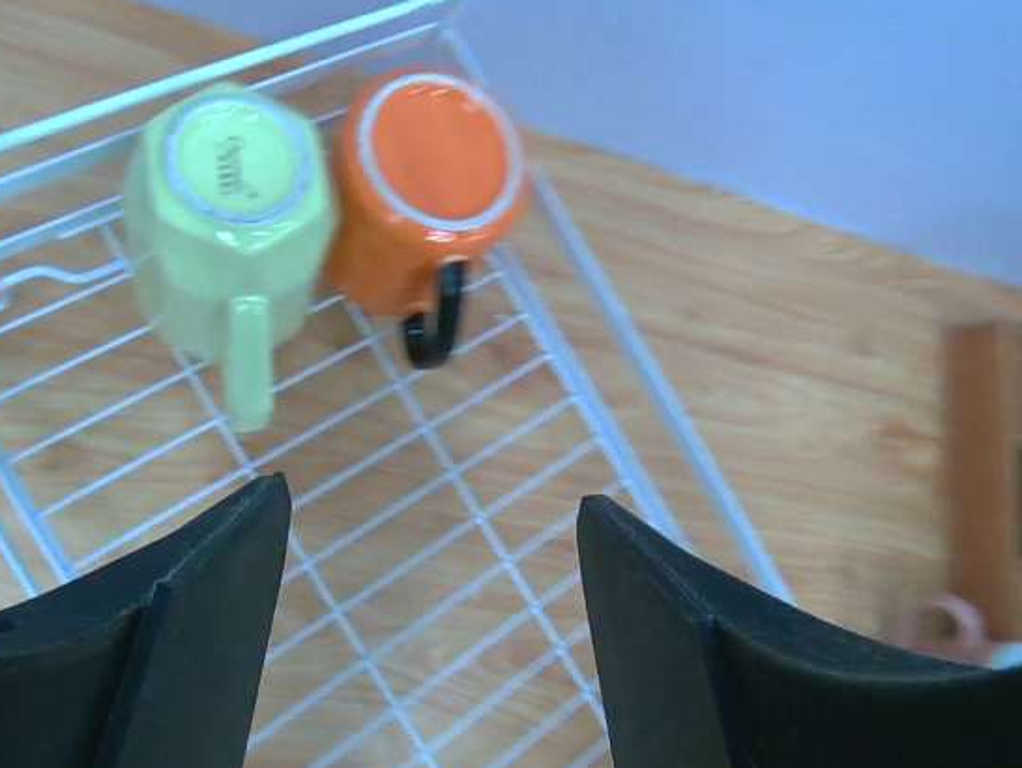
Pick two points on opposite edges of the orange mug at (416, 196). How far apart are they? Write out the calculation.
True span ≈ 11.2 cm
Opposite edges: (363, 305), (473, 83)
Span in the image = sqrt((473 - 363)^2 + (305 - 83)^2) = 248 px
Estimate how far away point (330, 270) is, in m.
0.351
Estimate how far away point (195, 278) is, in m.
0.256
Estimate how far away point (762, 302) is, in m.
0.510
